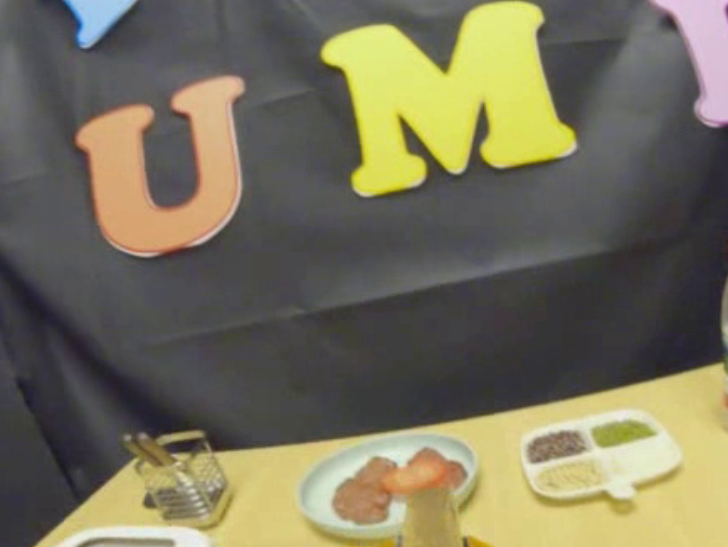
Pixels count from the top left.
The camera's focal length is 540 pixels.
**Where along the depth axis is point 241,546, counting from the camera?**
506 mm.

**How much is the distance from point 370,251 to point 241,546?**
520 mm.

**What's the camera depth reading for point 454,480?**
530 mm.

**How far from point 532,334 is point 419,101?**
455 mm.

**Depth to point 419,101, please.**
809 mm.

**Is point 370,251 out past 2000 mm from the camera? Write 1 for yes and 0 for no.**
0

